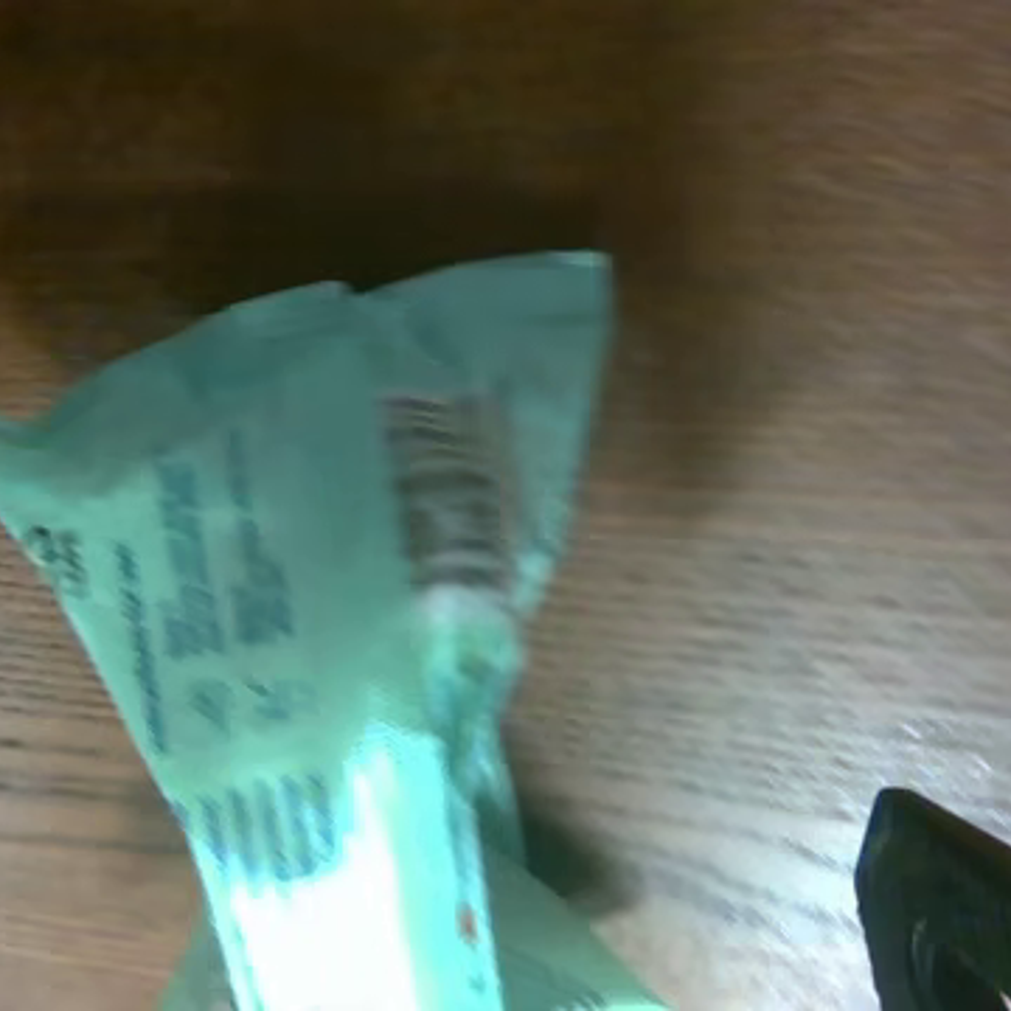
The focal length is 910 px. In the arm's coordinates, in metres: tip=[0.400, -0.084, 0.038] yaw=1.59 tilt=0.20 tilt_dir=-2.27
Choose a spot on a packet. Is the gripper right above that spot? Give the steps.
Packet: at (282, 495)
Where the gripper would land: (410, 797)
Offset right in the image: about -0.015 m
Offset up in the image: about 0.031 m
Image right, in the arm's axes = (cos(yaw), sin(yaw)) = (cos(1.59), sin(1.59)) = (-0.019, 1.000)
Image up, in the arm's axes = (-sin(yaw), cos(yaw)) = (-1.000, -0.019)
Move = offset right * image right + offset up * image up = -0.015 * (-0.019, 1.000) + 0.031 * (-1.000, -0.019) = (-0.031, -0.016) m
New position = tip + move = (0.400, -0.084) + (-0.031, -0.016) = (0.369, -0.100) m
Length of the move = sqrt((-0.031)^2 + (-0.016)^2) = 0.035 m
Lined up (within 0.02 m)? 0.035 >= 0.02, so no
